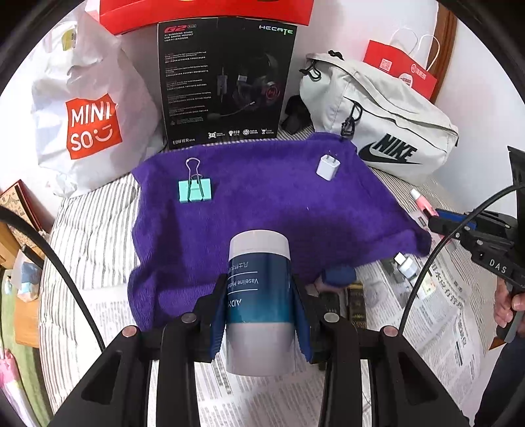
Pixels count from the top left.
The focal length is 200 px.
Q1. What's the depth to the purple fleece towel?
A1. 277 mm

Q2. Across, is the blue-and-white Vaseline tube bigger than 74 mm? Write 1 for yes and 0 for no.
A2. 0

